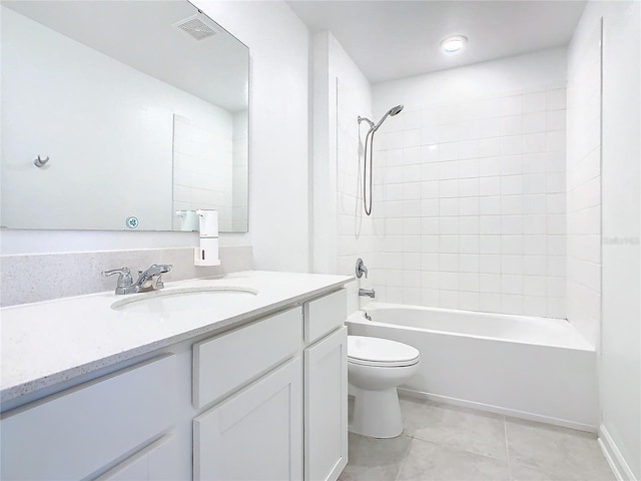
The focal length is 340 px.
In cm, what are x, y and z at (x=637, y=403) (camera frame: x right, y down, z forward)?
(118, 60, 124)

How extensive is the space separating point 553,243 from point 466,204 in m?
0.64

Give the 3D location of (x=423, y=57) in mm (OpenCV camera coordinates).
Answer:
(758, -1349, 2477)

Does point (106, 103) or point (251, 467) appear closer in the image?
point (251, 467)

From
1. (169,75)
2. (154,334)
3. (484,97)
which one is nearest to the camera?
(154,334)

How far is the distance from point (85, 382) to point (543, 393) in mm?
2163

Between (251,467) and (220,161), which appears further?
(220,161)

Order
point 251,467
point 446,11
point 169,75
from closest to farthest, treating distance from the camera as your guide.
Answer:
point 251,467 → point 169,75 → point 446,11

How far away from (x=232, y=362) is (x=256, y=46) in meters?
1.60

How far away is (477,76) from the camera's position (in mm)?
2600

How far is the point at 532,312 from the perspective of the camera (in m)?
2.44

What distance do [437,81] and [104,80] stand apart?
2449 mm

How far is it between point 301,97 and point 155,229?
1.34m

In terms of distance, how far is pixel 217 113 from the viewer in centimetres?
151

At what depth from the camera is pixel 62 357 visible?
50cm

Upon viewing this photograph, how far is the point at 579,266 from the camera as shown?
6.67 feet

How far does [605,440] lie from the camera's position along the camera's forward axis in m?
1.59

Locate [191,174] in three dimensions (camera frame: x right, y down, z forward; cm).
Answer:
(-53, -27, 138)

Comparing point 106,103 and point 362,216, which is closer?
point 106,103

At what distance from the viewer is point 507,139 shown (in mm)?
2520

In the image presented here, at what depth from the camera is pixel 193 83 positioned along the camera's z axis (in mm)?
1395

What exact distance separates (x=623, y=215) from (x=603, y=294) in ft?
1.46

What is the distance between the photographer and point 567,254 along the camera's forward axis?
233 centimetres
